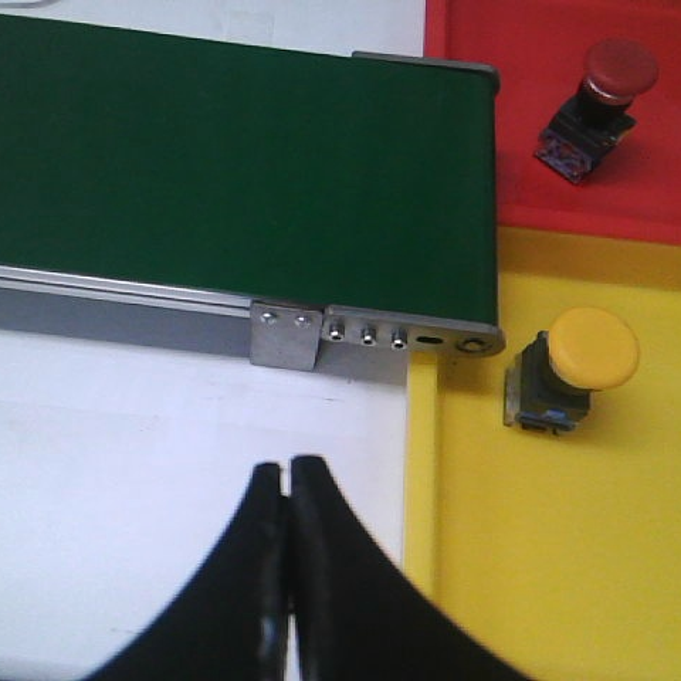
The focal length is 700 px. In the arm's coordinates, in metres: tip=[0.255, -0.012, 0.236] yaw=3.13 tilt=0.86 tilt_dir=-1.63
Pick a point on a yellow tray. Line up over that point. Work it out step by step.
Yellow tray: pixel (582, 549)
Where the gripper would land: (276, 635)
Offset right in the picture ≈ 0.144 m
Offset up in the picture ≈ 0.036 m
Picture right, in the arm's axes = (cos(yaw), sin(yaw)) = (cos(3.13), sin(3.13)) = (-1.000, 0.012)
Picture up, in the arm's axes = (-sin(yaw), cos(yaw)) = (-0.012, -1.000)
Move = offset right × picture right + offset up × picture up = 0.144 × (-1.000, 0.012) + 0.036 × (-0.012, -1.000) = (-0.144, -0.034) m
Goal = tip + move = (0.255, -0.012) + (-0.144, -0.034) = (0.111, -0.046) m
Length of the move = √((-0.144)² + (-0.034)²) = 0.148 m
Already lined up (within 0.02 m)? 0.148 ≥ 0.02, so no
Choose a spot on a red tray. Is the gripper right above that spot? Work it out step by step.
Red tray: pixel (667, 187)
Where the gripper would land: (276, 635)
Offset right in the picture ≈ 0.238 m
Offset up in the picture ≈ 0.247 m
Picture right, in the arm's axes = (cos(yaw), sin(yaw)) = (cos(3.13), sin(3.13)) = (-1.000, 0.012)
Picture up, in the arm's axes = (-sin(yaw), cos(yaw)) = (-0.012, -1.000)
Move = offset right × picture right + offset up × picture up = 0.238 × (-1.000, 0.012) + 0.247 × (-0.012, -1.000) = (-0.241, -0.244) m
Goal = tip + move = (0.255, -0.012) + (-0.241, -0.244) = (0.014, -0.256) m
Length of the move = √((-0.241)² + (-0.244)²) = 0.343 m
Lined up (within 0.02 m)? 0.343 ≥ 0.02, so no
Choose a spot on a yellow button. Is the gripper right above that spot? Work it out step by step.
Yellow button: pixel (595, 351)
Where the gripper would land: (276, 635)
Offset right in the picture ≈ 0.133 m
Offset up in the picture ≈ 0.103 m
Picture right, in the arm's axes = (cos(yaw), sin(yaw)) = (cos(3.13), sin(3.13)) = (-1.000, 0.012)
Picture up, in the arm's axes = (-sin(yaw), cos(yaw)) = (-0.012, -1.000)
Move = offset right × picture right + offset up × picture up = 0.133 × (-1.000, 0.012) + 0.103 × (-0.012, -1.000) = (-0.134, -0.101) m
Goal = tip + move = (0.255, -0.012) + (-0.134, -0.101) = (0.121, -0.113) m
Length of the move = √((-0.134)² + (-0.101)²) = 0.168 m
Lined up (within 0.02 m)? 0.168 ≥ 0.02, so no
